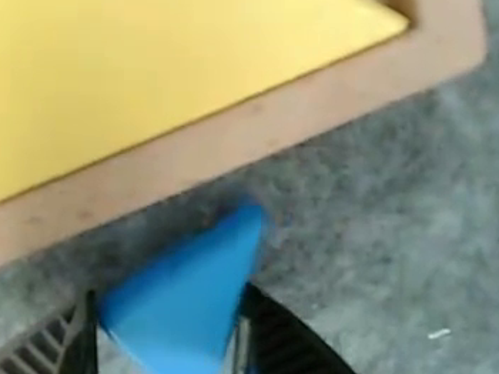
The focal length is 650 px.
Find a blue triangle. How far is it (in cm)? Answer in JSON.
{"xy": [181, 293], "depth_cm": 11.2}
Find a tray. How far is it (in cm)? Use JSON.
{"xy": [143, 193], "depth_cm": 10.7}
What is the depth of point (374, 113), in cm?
11.3
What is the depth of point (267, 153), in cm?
10.7
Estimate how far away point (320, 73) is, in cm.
10.3
